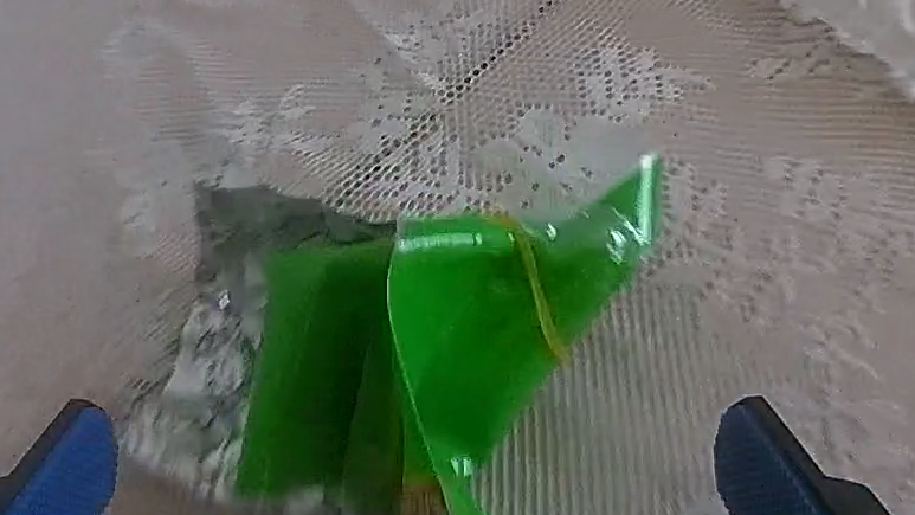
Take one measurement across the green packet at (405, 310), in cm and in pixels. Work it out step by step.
Physical span ≈ 5.7 cm
Edges: (269, 252), (551, 373)
Span in the image = √((551 - 269)² + (373 - 252)²) = 307 px
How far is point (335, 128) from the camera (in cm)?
19.5
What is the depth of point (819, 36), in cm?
16.8
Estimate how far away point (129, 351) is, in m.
0.182
